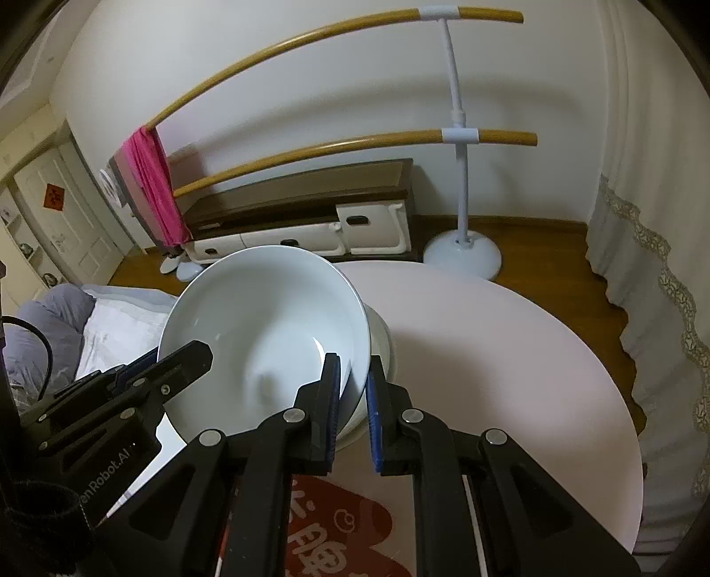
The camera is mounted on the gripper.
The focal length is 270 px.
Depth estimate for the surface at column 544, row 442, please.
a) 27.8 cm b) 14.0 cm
b)
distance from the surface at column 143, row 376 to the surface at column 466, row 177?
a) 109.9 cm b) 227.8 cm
a)
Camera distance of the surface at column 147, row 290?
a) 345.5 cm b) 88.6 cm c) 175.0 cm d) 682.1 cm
b)
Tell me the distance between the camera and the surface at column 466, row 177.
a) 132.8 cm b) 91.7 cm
b)
